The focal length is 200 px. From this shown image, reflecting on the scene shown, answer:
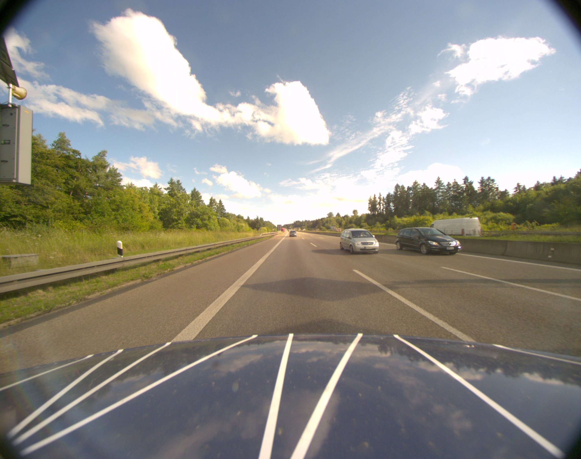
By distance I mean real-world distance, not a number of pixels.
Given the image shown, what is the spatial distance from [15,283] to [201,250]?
333 inches

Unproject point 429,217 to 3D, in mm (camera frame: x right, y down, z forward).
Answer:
(36473, -3675, 53964)

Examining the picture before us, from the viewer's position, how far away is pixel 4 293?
12.9ft

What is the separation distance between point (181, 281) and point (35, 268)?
11.1 feet

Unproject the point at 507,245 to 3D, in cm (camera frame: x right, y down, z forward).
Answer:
(1082, 70, 1023)

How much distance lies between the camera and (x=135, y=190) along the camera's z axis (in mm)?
62930

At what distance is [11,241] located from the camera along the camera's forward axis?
6.68m

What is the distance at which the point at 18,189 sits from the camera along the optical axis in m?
5.38

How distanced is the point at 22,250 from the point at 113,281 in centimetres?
370

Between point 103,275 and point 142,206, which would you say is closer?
point 103,275

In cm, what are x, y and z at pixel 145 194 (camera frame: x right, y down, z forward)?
(-4678, -1178, 6520)

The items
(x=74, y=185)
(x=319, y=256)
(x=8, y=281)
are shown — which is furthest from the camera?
(x=74, y=185)

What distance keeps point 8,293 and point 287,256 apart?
34.3ft

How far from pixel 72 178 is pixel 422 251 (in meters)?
64.3

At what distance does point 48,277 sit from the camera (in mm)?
4583

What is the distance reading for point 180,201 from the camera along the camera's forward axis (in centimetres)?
7592

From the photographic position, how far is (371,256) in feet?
40.3

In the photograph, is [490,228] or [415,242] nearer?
[415,242]

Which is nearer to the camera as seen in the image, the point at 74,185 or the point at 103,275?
the point at 103,275

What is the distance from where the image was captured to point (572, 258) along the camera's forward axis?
784 centimetres

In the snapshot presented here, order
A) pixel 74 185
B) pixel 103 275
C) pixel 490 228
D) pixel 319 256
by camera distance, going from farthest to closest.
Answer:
pixel 74 185
pixel 490 228
pixel 319 256
pixel 103 275

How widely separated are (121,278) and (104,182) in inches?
2075

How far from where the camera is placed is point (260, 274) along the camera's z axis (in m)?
7.81
